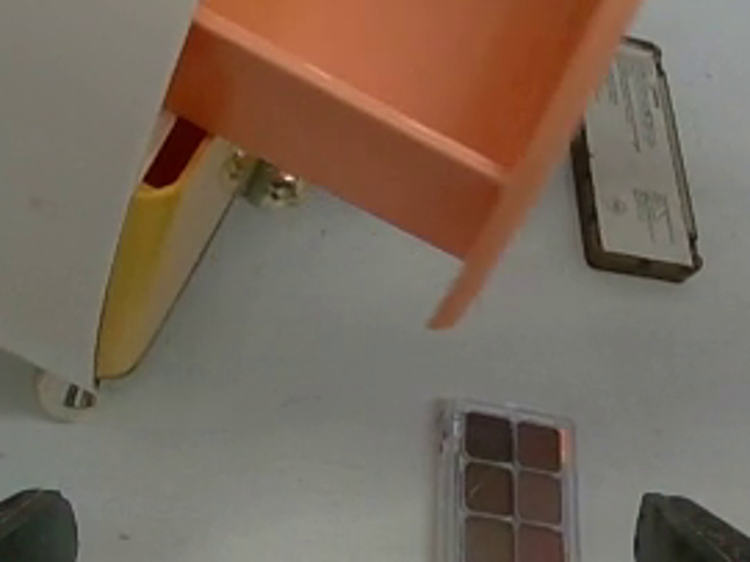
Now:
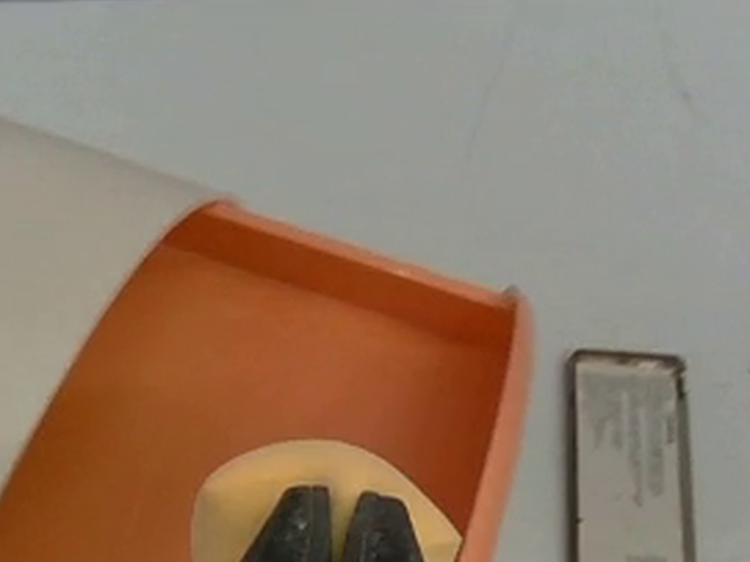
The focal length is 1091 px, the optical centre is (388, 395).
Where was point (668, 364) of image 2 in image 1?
[646, 48]
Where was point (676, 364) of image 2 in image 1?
[653, 49]
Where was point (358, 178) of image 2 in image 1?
out of view
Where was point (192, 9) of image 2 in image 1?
out of view
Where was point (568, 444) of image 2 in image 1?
hidden
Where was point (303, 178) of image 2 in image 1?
out of view
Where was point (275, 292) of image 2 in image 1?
out of view
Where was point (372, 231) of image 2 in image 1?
out of view
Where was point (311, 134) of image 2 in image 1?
out of view
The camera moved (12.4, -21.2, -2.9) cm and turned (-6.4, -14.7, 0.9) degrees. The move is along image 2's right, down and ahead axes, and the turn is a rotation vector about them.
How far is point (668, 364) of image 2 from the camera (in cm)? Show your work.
Match in image 1: (646, 48)
Lens distortion: small
Corrected for the turn = (646, 48) rotated by (6.4, 14.7, -0.9) degrees = (982, -145)
Shift in y = -145 - 364 = -509 px
Pixels from centre = -145 - 395 = -540 px
Depth = (focal length · move down - pixels from centre · move ahead) / shift = (1091 · (-21.2) - (-540) · (-2.9)) / (-509) = (-23129.2 - 1566) / (-509) = -24695.2 / (-509) = 48.5 cm
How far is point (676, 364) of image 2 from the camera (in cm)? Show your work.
Match in image 1: (653, 49)
Lens distortion: small
Corrected for the turn = (653, 49) rotated by (6.4, 14.7, -0.9) degrees = (991, -144)
Shift in y = -144 - 364 = -508 px
Pixels from centre = -144 - 395 = -539 px
Depth = (focal length · move down - pixels from centre · move ahead) / shift = (1091 · (-21.2) - (-539) · (-2.9)) / (-508) = (-23129.2 - 1563.1) / (-508) = -24692.3 / (-508) = 48.6 cm
